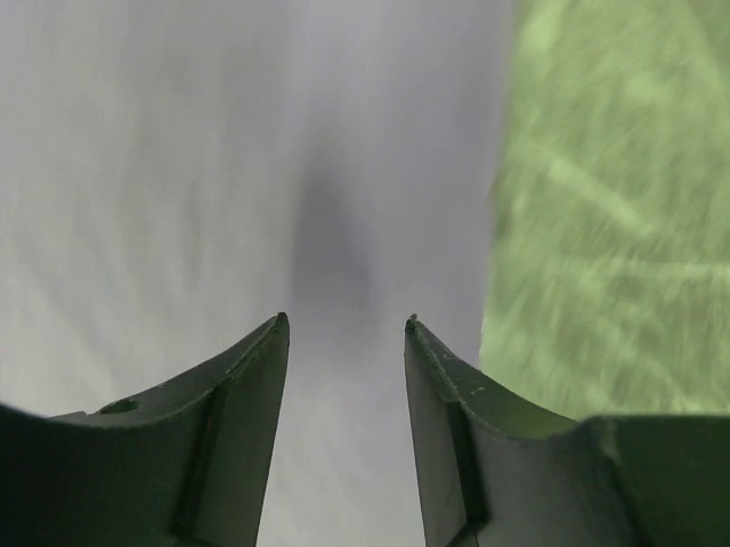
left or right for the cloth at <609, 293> right
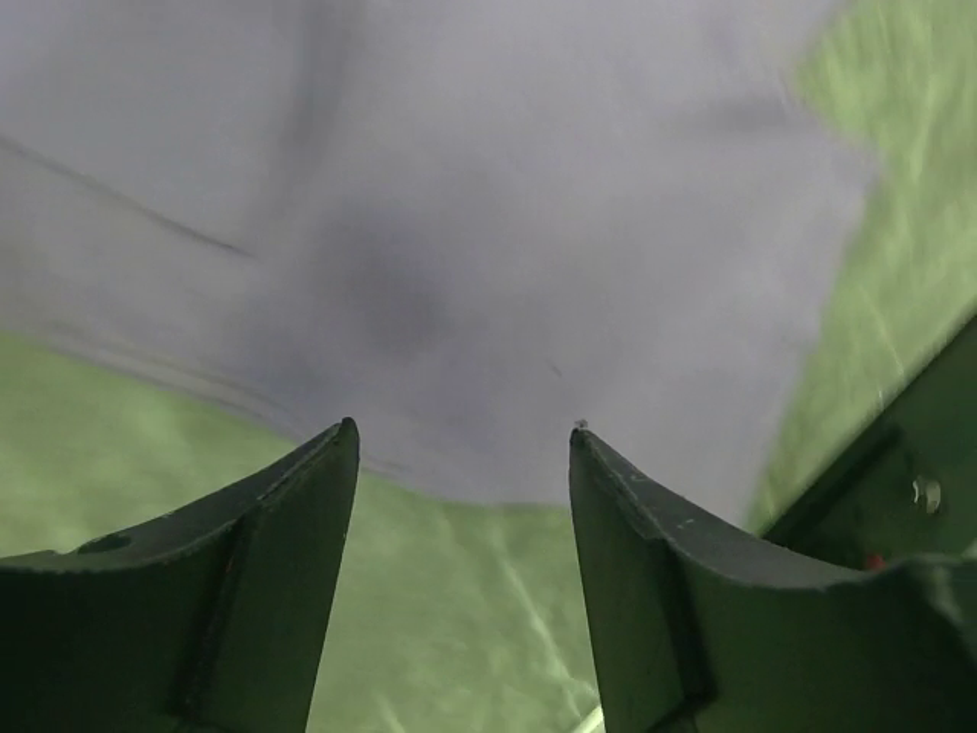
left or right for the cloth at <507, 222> right
